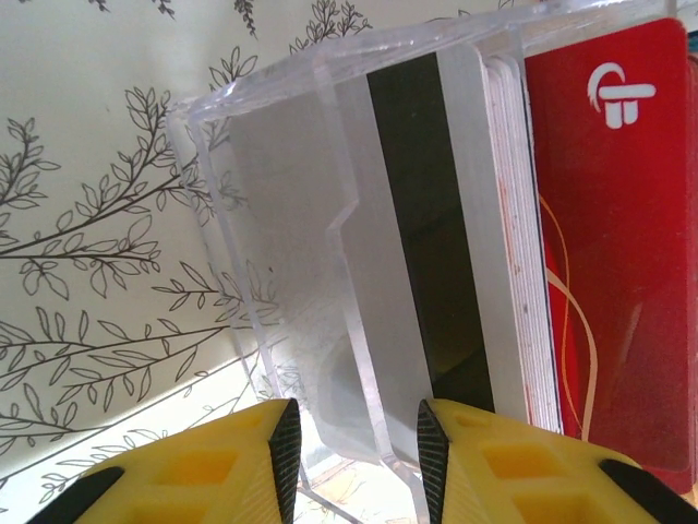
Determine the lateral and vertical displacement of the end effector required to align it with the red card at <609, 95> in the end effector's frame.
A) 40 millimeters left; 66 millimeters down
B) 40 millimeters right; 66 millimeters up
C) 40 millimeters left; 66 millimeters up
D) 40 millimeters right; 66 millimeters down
B
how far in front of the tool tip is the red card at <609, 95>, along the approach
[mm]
5 millimeters
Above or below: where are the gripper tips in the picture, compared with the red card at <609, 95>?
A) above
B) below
B
